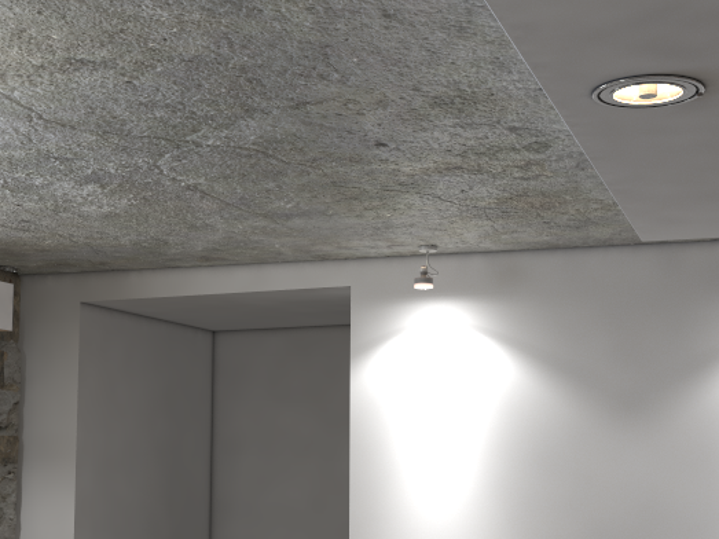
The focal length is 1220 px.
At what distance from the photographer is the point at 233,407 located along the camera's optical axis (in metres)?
6.66

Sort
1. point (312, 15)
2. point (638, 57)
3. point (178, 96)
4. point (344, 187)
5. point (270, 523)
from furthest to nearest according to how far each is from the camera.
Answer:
point (270, 523)
point (344, 187)
point (178, 96)
point (312, 15)
point (638, 57)

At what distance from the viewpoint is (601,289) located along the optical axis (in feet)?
15.5

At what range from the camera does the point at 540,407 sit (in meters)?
4.74

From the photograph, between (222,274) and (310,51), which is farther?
(222,274)

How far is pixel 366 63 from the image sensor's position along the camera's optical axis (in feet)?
8.43

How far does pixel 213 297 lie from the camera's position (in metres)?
5.39

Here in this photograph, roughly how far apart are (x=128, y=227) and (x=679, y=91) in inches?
102

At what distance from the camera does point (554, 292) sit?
15.7 ft

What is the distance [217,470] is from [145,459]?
74cm

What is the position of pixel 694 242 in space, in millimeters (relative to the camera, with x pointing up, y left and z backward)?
(100, -1274, -4643)

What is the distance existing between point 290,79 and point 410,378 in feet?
8.00

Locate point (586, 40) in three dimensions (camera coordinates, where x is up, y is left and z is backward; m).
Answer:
(0.37, -0.37, -2.01)

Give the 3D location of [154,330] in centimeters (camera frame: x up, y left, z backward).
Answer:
(-31, 103, -613)

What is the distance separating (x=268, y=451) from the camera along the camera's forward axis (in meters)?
6.56

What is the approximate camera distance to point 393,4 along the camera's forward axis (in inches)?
88.2

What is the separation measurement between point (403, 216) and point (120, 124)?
1.37 m

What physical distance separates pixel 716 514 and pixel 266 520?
109 inches

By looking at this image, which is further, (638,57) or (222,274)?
(222,274)

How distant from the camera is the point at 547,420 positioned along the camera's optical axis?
4.72 m

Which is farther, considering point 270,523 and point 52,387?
point 270,523

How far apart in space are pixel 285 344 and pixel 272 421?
0.42 meters

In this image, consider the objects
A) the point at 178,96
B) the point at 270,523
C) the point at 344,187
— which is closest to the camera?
the point at 178,96
